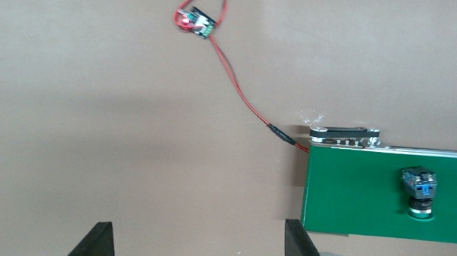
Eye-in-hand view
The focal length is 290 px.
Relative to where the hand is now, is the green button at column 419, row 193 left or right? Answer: right
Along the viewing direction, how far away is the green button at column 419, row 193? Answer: 435 millimetres
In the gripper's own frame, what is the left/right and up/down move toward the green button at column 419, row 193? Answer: right by 312 millimetres; down by 76 millimetres
